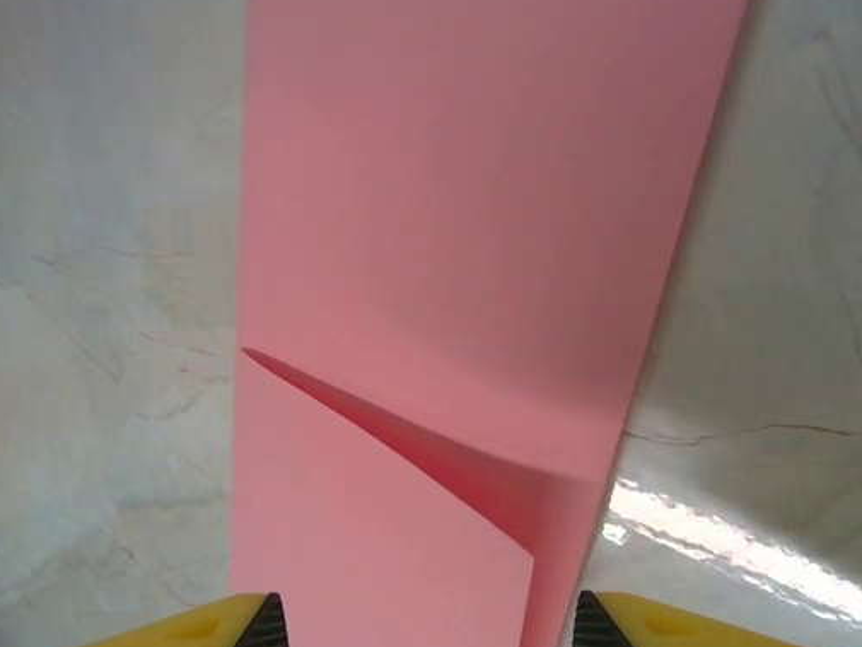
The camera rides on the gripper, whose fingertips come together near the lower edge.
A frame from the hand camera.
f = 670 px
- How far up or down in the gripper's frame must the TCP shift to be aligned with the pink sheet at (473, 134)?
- up by 5.9 cm
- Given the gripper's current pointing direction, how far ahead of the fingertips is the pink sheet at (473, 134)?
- 5.5 cm
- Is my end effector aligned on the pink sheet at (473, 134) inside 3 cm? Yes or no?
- no
